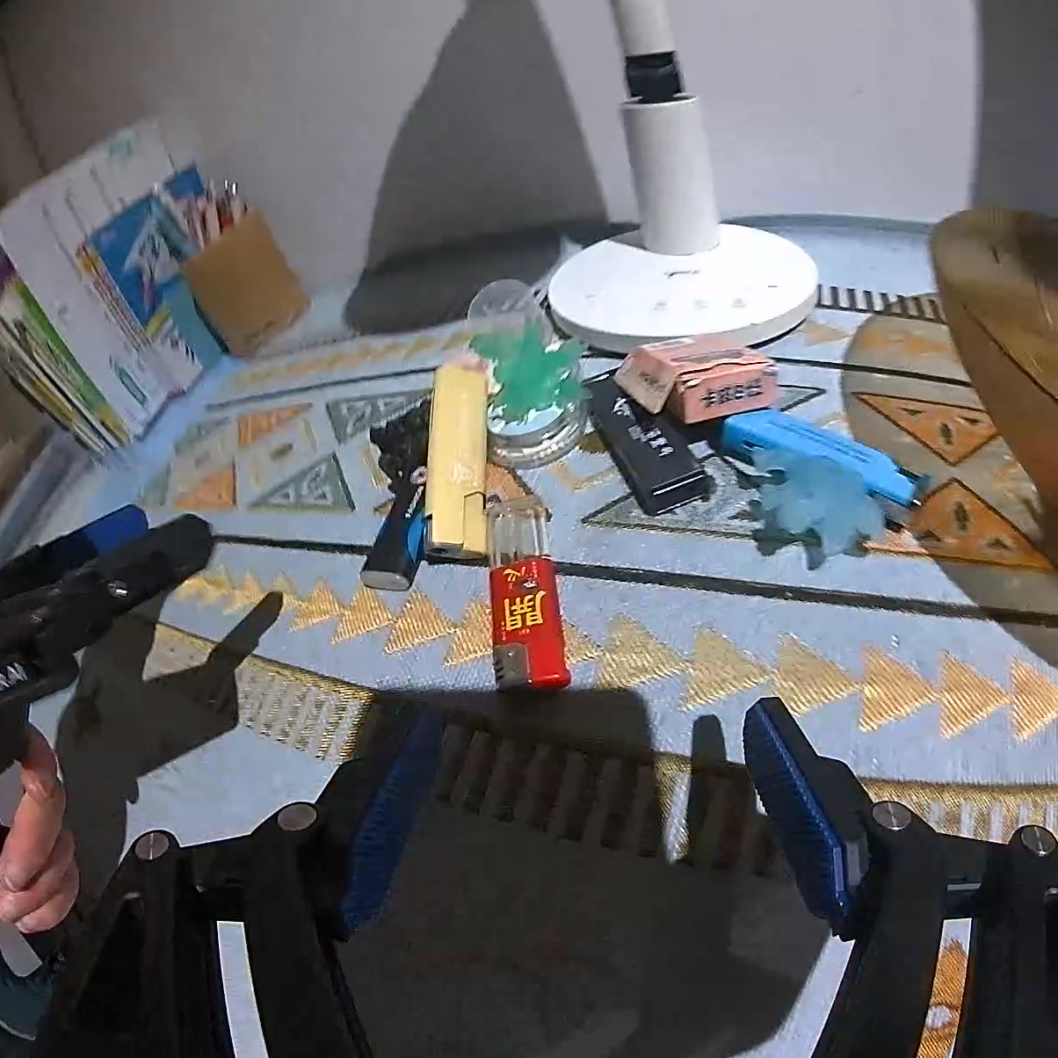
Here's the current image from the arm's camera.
Prompt: What depth does the camera see the red lighter at, in centimetres?
Response: Approximately 16.2 cm.

Prompt: Does a 4 cm opening suffice to grasp the red lighter across its width?
Response: Yes.

